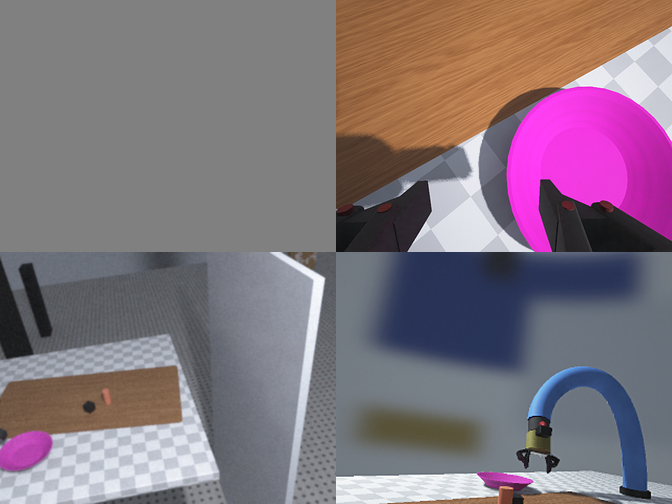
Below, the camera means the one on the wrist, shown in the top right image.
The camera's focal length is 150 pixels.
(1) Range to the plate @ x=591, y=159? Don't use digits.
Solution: one hundred forty-two millimetres
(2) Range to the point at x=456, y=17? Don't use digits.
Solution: one hundred sixty-two millimetres
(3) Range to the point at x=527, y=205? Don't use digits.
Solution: one hundred sixteen millimetres
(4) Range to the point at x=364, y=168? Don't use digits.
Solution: one hundred twenty-four millimetres
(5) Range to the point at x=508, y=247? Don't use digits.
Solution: one hundred twenty-four millimetres
